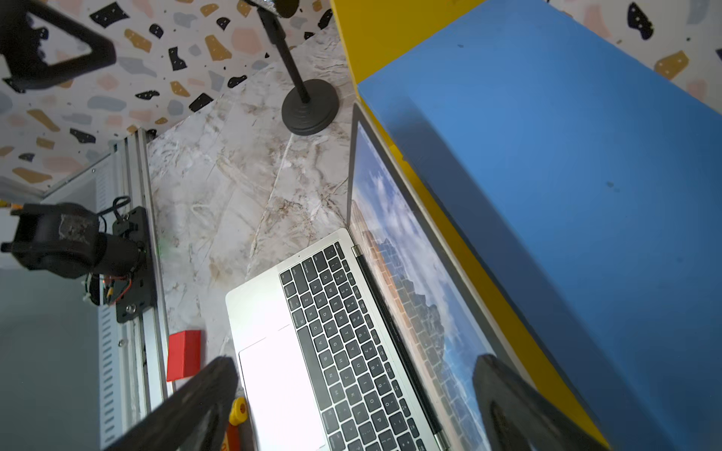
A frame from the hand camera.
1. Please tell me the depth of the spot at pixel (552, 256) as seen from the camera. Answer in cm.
18.4 cm.
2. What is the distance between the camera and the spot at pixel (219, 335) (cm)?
38.1 cm.
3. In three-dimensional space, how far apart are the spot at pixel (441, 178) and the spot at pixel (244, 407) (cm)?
35.9 cm.
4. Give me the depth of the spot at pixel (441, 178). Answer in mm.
224 mm.
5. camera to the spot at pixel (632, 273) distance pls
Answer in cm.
16.8 cm.
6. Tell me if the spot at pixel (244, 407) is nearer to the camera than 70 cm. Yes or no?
Yes.
